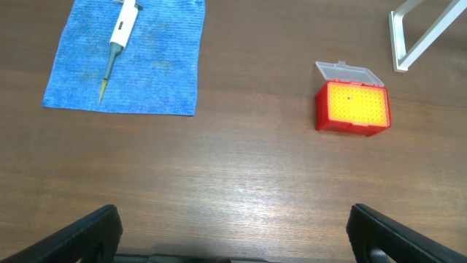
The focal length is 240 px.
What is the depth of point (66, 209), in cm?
40.6
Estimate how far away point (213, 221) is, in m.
0.416
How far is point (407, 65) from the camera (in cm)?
52.7
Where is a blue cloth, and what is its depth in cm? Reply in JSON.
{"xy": [153, 79], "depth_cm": 49.0}
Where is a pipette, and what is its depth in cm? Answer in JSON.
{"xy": [127, 10], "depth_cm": 51.2}
